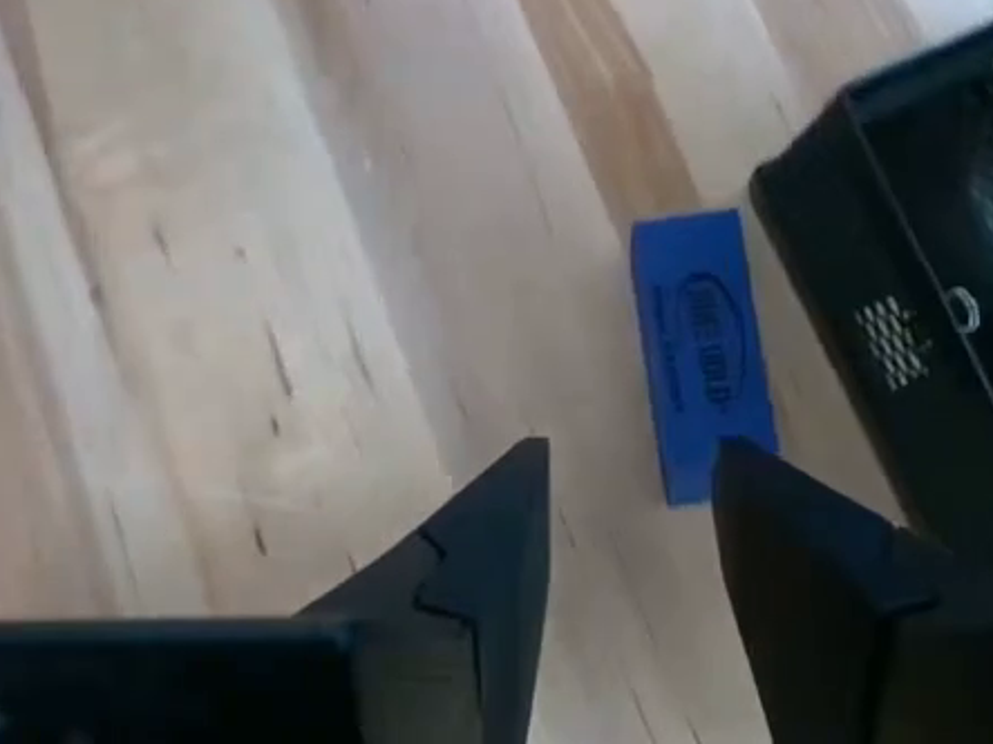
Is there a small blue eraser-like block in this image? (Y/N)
Y

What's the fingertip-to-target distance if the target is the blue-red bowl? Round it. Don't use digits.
not in this picture

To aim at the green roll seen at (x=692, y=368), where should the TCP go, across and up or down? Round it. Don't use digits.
no green roll in this image

